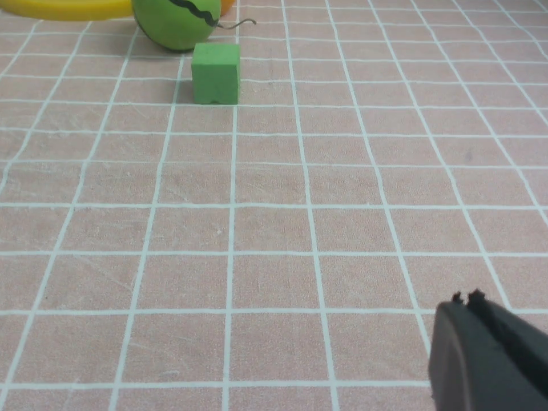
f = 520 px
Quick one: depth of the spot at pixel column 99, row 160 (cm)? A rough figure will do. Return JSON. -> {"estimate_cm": 36}
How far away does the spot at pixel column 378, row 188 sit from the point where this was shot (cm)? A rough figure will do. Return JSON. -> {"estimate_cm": 35}
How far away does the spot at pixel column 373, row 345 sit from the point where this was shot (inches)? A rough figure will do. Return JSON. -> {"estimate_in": 10}
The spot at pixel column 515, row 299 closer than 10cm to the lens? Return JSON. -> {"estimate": false}
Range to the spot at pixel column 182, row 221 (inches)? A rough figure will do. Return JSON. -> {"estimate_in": 13}
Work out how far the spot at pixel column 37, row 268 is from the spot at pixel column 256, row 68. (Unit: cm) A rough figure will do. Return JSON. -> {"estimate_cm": 27}
